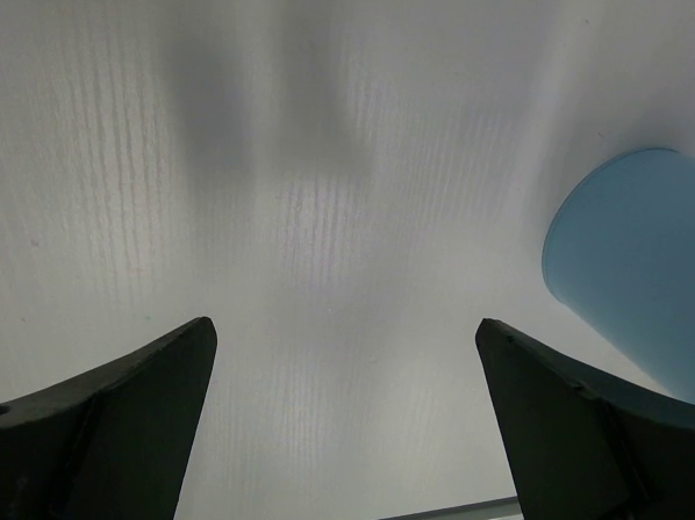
Prompt: Now find how far the point at [592, 179] is from the point at [294, 218]. I need it in cm.
Response: 15.8

Prompt: Camera-to-point at [294, 218] range? I need it in cm.
Response: 21.2

Prompt: depth of the point at [592, 179]
I need it in cm.
Response: 23.7

